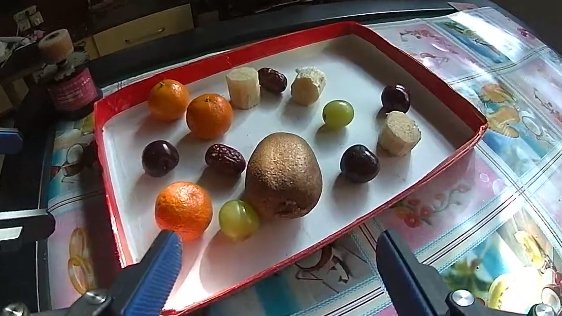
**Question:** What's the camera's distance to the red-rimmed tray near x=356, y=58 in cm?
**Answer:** 32.8

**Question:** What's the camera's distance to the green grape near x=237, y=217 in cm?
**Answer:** 17.9

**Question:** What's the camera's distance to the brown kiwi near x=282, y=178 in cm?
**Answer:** 17.5

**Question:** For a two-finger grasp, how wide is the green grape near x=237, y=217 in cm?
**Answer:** 2.3

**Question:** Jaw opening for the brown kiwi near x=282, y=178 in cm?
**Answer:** 4.5

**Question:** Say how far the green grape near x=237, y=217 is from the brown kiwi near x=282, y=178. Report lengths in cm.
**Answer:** 3.6

